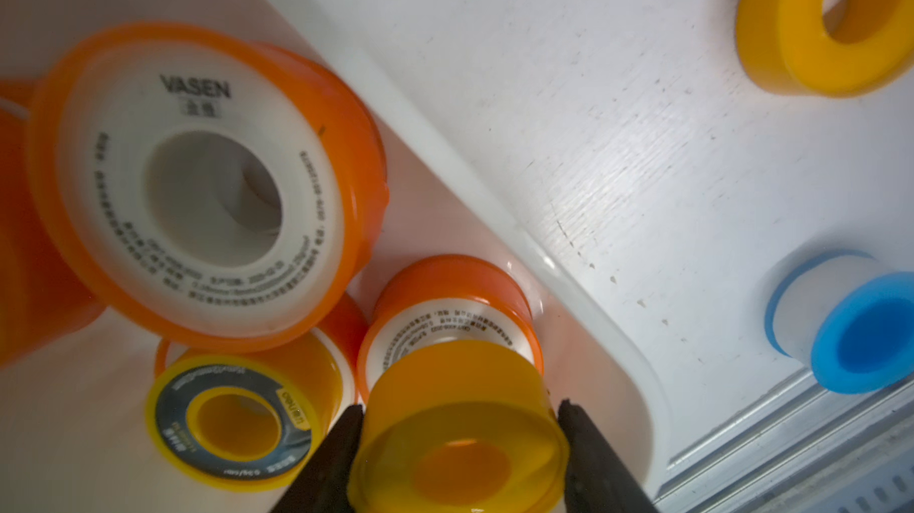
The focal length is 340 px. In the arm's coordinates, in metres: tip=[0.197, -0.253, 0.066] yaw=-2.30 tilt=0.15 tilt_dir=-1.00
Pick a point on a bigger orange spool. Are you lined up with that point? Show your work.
Bigger orange spool: pixel (199, 184)
Where the gripper would land: (477, 421)
Error right in the picture ≈ -0.072 m
Error up in the picture ≈ 0.061 m
Picture right, in the arm's axes = (cos(yaw), sin(yaw)) = (cos(-2.30), sin(-2.30)) = (-0.666, -0.746)
Picture up, in the arm's axes = (-sin(yaw), cos(yaw)) = (0.746, -0.666)
Move = error right × picture right + error up × picture up = -0.072 × (-0.666, -0.746) + 0.061 × (0.746, -0.666) = (0.093, 0.013) m
New position = tip + move = (0.197, -0.253) + (0.093, 0.013) = (0.290, -0.240) m
Length of the move = √(0.093² + 0.013²) = 0.094 m
Lined up (within 0.02 m)? 0.094 ≥ 0.02, so no
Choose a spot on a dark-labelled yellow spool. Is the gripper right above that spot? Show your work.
Dark-labelled yellow spool: pixel (234, 425)
Where the gripper would land: (477, 421)
Error right in the picture ≈ -0.083 m
Error up in the picture ≈ -0.017 m
Picture right, in the arm's axes = (cos(yaw), sin(yaw)) = (cos(-2.30), sin(-2.30)) = (-0.666, -0.746)
Picture up, in the arm's axes = (-sin(yaw), cos(yaw)) = (0.746, -0.666)
Move = error right × picture right + error up × picture up = -0.083 × (-0.666, -0.746) + (-0.017) × (0.746, -0.666) = (0.043, 0.073) m
New position = tip + move = (0.197, -0.253) + (0.043, 0.073) = (0.240, -0.180) m
Length of the move = √(0.043² + 0.073²) = 0.085 m
Lined up (within 0.02 m)? 0.085 ≥ 0.02, so no
